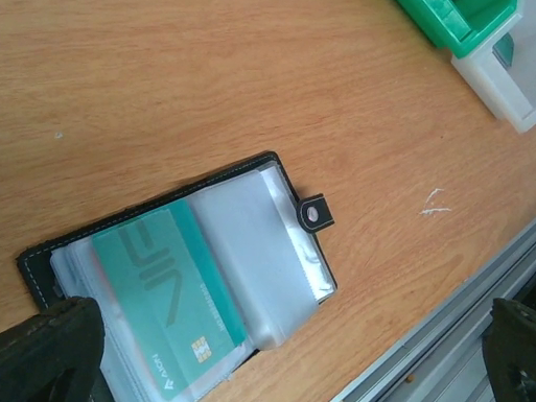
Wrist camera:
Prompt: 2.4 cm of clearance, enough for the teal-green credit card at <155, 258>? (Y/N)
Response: N.

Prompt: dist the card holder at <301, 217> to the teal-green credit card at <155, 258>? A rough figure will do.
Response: 8 cm.

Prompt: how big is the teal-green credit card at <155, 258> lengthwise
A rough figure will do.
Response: 8 cm.

